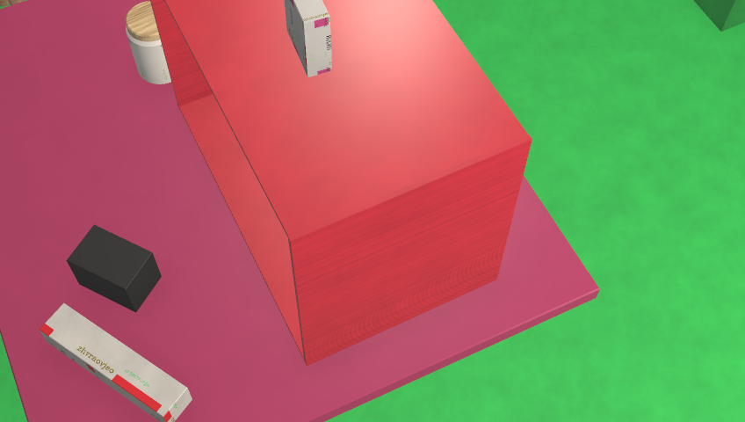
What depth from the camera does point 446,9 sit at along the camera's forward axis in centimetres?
240.2

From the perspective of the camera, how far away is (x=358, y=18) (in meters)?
1.126

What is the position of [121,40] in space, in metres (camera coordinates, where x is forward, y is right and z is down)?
(1.527, -0.392, -0.267)

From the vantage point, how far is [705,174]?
215.3 centimetres

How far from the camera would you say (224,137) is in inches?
56.02

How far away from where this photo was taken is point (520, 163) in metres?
1.071

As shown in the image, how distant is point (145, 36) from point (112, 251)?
32.9 cm

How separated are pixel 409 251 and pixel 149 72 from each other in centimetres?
56.2

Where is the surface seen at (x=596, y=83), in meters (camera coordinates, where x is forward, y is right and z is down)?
(2.285, 0.525, -0.299)

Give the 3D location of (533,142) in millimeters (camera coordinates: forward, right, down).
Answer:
(2194, 362, -153)

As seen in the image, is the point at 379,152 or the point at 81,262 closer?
the point at 379,152

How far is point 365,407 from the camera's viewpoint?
1867 mm

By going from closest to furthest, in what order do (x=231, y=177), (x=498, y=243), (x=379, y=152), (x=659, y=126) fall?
(x=379, y=152) → (x=498, y=243) → (x=231, y=177) → (x=659, y=126)

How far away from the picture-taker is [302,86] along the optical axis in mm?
1073

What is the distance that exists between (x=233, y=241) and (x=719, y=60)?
4.826 feet

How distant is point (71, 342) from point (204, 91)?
0.432 meters

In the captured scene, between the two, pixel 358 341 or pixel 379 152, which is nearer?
pixel 379 152

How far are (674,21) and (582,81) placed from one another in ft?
1.018

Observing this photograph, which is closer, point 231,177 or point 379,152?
point 379,152

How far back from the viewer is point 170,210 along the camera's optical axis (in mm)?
1365

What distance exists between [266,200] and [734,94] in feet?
4.476

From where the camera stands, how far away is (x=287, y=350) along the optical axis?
1.257 metres

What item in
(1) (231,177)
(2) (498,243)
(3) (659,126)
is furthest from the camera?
(3) (659,126)
